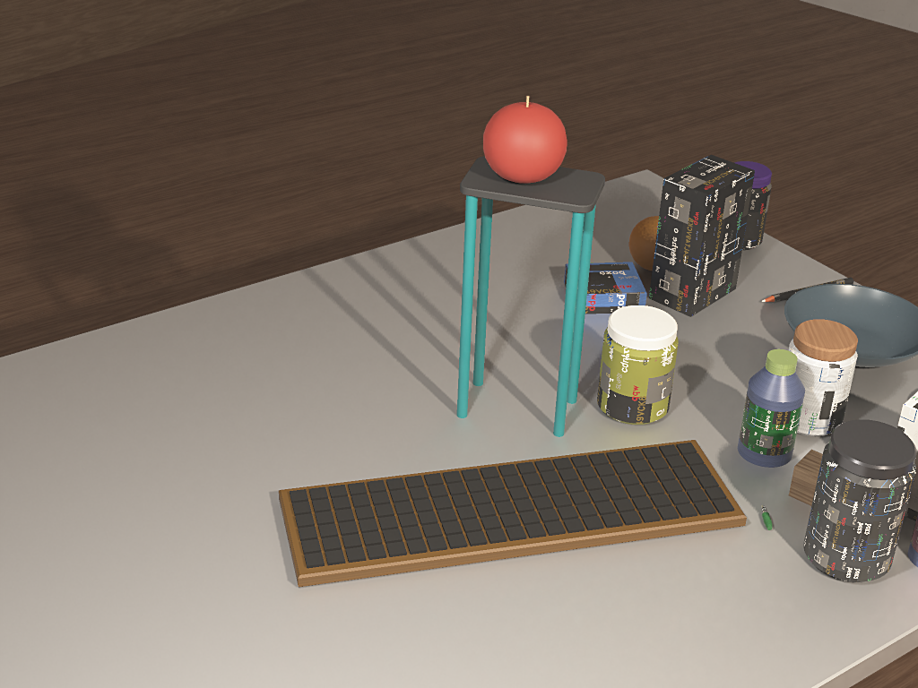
Estimate how far from the lens the box at [612, 287] is. Answer in a sentence.
Answer: I'd estimate 1.69 m.
Could you figure out which of the jar at [824, 373] and the bowl at [866, 315] is farther away? Answer in a sentence.
Answer: I think the bowl.
Say the depth of point [454, 549]. Tell me briefly.
Answer: 1.28 m.
Checking: how far is point [353, 559] from my camera right now? Tell me briefly.
Answer: About 1.26 m.
Would you say point [876, 534] or point [68, 133] is farther from the camera? Answer in a sentence.
Answer: Point [68, 133] is deeper.
